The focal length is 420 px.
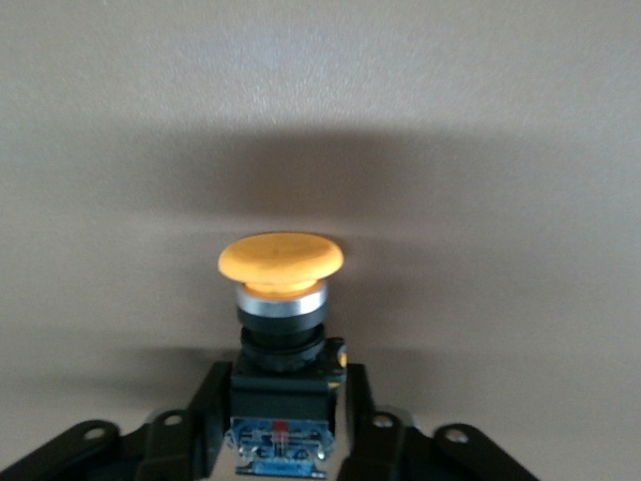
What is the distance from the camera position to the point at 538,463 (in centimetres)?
17.0

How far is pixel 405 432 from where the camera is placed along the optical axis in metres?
0.118

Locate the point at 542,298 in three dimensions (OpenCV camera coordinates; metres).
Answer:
(0.082, 0.021, 0.152)

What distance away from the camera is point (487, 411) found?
0.540ft

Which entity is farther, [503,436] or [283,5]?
[503,436]

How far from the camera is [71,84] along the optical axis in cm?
13.7

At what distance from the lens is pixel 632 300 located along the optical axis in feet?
0.498

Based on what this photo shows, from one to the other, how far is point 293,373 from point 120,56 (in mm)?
119

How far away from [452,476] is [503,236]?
3.22 inches

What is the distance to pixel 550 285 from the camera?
0.496 ft

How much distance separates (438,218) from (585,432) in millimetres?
109

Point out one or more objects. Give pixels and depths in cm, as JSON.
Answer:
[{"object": "button", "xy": [280, 259], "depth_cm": 12.7}]

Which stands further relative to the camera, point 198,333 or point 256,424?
point 198,333

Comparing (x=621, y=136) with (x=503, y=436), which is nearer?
(x=621, y=136)

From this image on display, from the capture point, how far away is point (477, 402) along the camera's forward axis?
0.163 metres

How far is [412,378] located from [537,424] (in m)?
0.055

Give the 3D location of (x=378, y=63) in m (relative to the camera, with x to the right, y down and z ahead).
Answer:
(0.019, -0.057, 0.133)

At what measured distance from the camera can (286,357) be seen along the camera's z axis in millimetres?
132
